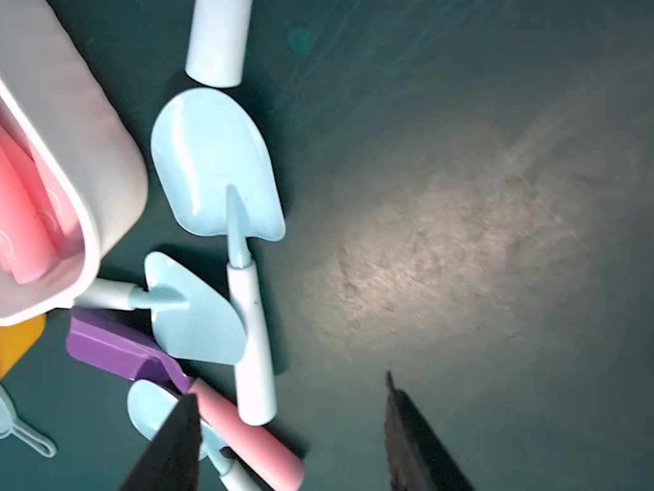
<question>how far is the pale blue plastic toy shovel at pixel (152, 403) off the gripper centerline, left or right?
(A) right by 10.5 centimetres
(B) left by 10.5 centimetres</question>
<answer>B</answer>
<question>Robot, how far forward along the tool axis is the pale blue plastic toy shovel at pixel (152, 403) from your fingertips?
(A) 27.4 centimetres
(B) 16.5 centimetres
(C) 45.5 centimetres</question>
<answer>B</answer>
